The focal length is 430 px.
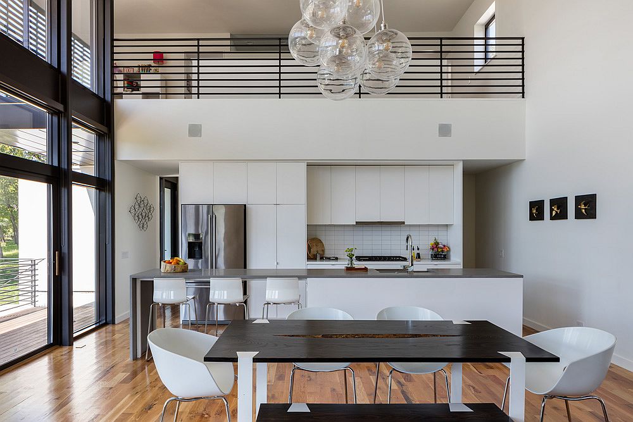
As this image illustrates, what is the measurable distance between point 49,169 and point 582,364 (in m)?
4.96

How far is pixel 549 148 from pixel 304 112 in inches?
125

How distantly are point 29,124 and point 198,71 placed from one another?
2.88 metres

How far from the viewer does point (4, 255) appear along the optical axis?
394 cm

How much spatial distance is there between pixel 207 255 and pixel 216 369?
3.53 m

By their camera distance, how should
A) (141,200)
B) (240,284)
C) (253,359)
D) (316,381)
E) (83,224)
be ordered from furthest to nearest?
1. (141,200)
2. (83,224)
3. (240,284)
4. (316,381)
5. (253,359)

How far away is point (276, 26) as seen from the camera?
829cm

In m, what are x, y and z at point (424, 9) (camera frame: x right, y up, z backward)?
(1.88, 3.52, -7.57)

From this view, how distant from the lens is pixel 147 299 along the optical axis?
461 cm

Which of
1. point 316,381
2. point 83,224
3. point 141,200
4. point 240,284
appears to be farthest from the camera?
point 141,200

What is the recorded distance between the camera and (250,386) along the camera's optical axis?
2119mm

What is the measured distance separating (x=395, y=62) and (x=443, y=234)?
4.70 m

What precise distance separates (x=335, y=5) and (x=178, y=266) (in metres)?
3.22

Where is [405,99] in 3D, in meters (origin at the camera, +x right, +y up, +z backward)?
(1.23, 1.55, -6.02)

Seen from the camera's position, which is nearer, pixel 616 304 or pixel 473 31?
pixel 616 304

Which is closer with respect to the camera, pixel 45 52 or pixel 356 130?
pixel 45 52

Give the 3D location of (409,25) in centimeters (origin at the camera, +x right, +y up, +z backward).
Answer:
(177, 352, -823)

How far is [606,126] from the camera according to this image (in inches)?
168

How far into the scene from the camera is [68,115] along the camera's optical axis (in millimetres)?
4828

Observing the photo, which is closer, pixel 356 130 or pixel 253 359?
pixel 253 359

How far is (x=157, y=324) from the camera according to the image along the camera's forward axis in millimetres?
5957

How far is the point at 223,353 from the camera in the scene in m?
2.11

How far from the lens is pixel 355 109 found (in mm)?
6066
